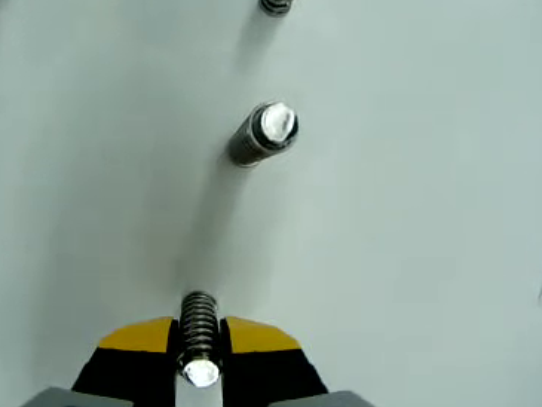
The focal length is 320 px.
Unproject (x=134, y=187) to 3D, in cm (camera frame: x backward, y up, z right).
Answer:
(-13.4, 0.7, -6.2)

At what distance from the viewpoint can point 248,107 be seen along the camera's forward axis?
0.477ft

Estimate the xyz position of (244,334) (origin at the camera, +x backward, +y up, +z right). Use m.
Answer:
(-0.098, -0.044, -0.007)

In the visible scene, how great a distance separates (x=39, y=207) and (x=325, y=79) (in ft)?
0.527

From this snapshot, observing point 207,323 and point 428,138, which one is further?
point 428,138

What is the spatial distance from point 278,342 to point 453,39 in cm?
22.8

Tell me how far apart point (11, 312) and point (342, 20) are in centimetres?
25.0

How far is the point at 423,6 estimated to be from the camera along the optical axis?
17.5 cm

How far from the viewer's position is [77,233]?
128mm

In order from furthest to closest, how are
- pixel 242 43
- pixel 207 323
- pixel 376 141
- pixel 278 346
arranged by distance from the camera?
1. pixel 376 141
2. pixel 242 43
3. pixel 207 323
4. pixel 278 346

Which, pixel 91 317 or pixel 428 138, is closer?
pixel 91 317

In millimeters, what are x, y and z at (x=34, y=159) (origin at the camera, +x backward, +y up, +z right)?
(-120, 20, -113)

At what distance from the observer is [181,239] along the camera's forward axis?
14.0 cm

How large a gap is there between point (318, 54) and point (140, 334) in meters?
0.154

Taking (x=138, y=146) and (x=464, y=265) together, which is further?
(x=464, y=265)

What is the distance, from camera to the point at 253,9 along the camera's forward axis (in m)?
0.144

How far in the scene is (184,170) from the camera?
0.139m

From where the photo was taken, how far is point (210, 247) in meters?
0.144

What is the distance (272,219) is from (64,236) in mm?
101

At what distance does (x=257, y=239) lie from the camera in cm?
14.9

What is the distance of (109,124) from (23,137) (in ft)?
0.159

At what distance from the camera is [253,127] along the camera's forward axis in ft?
0.300

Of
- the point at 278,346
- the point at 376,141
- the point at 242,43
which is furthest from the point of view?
the point at 376,141
